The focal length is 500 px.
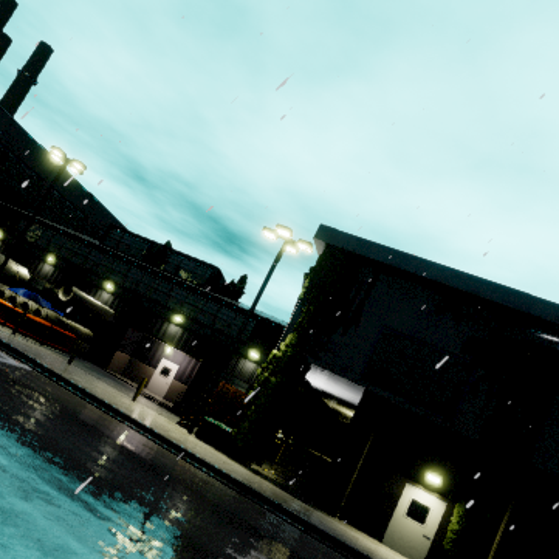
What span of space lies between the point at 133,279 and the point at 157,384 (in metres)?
7.72

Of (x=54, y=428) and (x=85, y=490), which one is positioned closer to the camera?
(x=85, y=490)

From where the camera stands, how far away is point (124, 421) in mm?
16356

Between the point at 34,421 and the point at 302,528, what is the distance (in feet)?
27.2

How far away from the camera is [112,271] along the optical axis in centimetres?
3550

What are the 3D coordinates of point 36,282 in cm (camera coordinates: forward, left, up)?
(3642, 1872, -34)

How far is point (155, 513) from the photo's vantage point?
8.71 m

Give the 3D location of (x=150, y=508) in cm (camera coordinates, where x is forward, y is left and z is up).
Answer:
(883, 240, -430)

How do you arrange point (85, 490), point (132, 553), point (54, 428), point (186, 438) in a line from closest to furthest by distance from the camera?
point (132, 553), point (85, 490), point (54, 428), point (186, 438)

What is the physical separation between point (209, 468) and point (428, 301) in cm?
1134

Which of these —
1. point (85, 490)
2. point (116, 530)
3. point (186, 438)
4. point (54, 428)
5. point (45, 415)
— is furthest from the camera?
point (186, 438)

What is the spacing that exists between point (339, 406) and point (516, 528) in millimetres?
16613

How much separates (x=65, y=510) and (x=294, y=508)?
417 inches

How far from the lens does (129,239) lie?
3986 centimetres

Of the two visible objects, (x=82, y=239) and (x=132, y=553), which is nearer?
(x=132, y=553)

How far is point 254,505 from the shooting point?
14307 mm

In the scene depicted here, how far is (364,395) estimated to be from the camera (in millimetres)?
19876

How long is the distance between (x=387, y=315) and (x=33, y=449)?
51.6 ft

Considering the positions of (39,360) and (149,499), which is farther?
(39,360)

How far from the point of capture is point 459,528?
58.7ft

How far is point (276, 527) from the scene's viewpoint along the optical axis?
1295cm

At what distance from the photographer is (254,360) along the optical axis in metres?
31.0

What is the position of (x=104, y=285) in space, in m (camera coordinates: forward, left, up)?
(35.03, 12.81, -0.56)
